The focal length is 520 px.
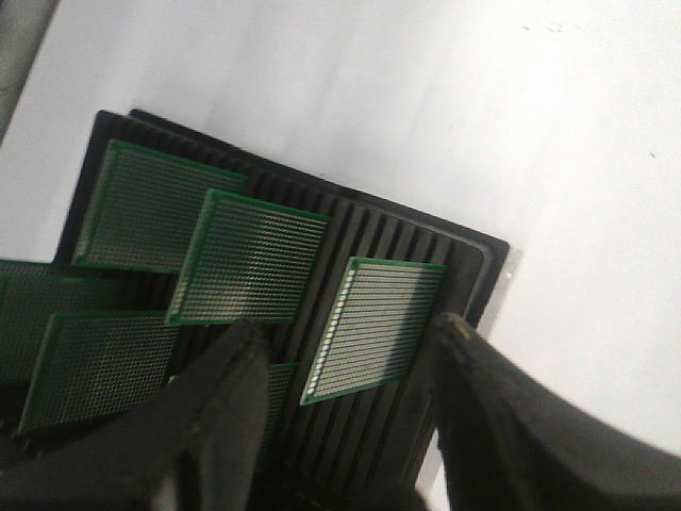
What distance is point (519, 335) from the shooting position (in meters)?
0.266

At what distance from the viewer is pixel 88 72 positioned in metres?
0.390

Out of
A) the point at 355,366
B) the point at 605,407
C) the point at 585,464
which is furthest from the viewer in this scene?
the point at 605,407

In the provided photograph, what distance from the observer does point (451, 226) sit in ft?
0.932

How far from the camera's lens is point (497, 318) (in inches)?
10.69

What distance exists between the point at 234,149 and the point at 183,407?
10.37 inches

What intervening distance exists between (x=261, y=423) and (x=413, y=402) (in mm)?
157

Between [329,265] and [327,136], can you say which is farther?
[327,136]

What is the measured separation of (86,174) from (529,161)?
26.9cm

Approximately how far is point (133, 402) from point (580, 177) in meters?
0.268

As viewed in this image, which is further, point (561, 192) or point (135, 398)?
point (135, 398)

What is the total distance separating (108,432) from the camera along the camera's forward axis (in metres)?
0.076

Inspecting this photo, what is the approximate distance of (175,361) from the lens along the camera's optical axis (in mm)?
306

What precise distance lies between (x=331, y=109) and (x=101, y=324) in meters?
0.176

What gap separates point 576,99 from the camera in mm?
272

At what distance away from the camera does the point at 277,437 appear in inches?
11.15

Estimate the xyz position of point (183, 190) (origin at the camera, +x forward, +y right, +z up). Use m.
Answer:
(0.270, -0.081, 0.022)

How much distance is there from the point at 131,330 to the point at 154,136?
117 mm

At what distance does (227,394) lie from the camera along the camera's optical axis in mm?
88

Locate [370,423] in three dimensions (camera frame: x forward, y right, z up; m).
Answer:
(0.266, 0.015, -0.097)

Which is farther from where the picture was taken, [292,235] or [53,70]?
[53,70]

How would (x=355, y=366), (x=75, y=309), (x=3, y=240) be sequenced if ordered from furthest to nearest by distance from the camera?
(x=3, y=240) > (x=75, y=309) > (x=355, y=366)

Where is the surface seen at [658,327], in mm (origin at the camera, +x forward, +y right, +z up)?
(246, 148, -45)
